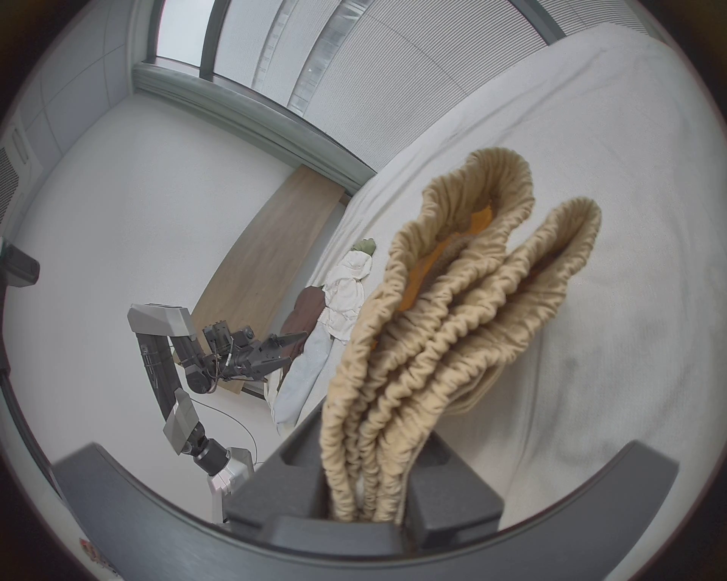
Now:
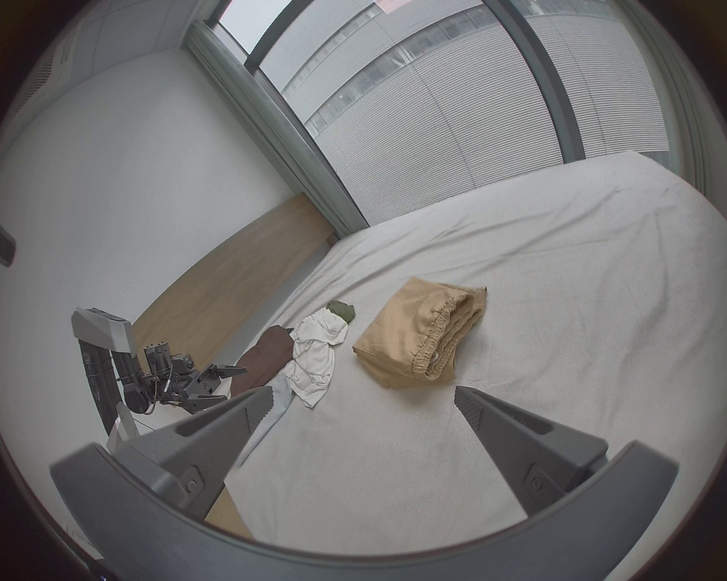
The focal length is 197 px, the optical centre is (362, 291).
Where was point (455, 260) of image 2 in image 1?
[461, 154]
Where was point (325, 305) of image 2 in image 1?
[348, 251]
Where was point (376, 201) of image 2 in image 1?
[376, 145]
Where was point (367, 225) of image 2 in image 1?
[374, 172]
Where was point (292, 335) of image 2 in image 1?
[323, 288]
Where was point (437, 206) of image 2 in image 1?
[435, 125]
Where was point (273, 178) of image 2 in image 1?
[269, 162]
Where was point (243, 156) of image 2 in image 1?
[234, 153]
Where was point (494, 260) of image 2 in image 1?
[501, 137]
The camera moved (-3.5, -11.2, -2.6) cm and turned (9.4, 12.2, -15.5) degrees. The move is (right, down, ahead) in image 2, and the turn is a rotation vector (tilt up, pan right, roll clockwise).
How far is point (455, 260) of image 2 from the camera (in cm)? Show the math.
Match in image 1: (461, 154)
Lens distortion: too large to triangulate
Depth ≈ 51.2 cm
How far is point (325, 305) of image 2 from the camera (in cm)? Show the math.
Match in image 1: (348, 251)
Lens distortion: small
Corrected for the turn = (348, 251) rotated by (-9.4, -12.2, 15.5) degrees = (313, 275)
Shift in y = 275 − 305 = -30 px
Pixels from centre = 275 − 291 = -16 px
Depth = (focal length × move down − pixels from centre × move ahead) ÷ shift = (197 × (-11.2) − (-16) × (-2.6)) ÷ (-30) = (-2206.4 − 41.6) ÷ (-30) = -2248 ÷ (-30) = 74.9 cm
